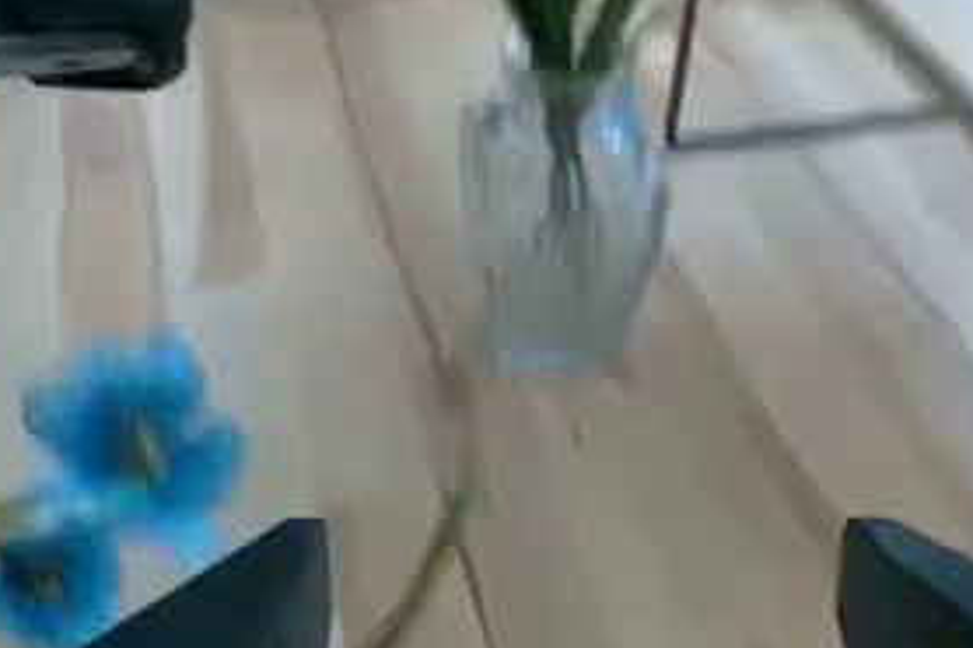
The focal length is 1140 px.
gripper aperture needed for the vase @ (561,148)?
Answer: Around 69 mm
